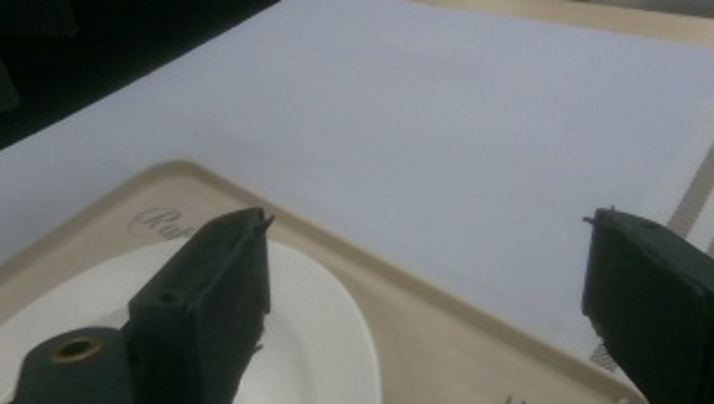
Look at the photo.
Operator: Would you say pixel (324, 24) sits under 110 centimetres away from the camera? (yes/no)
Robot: Yes
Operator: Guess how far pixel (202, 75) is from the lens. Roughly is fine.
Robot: Around 51 centimetres
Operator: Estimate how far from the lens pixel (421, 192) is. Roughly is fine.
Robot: Around 33 centimetres
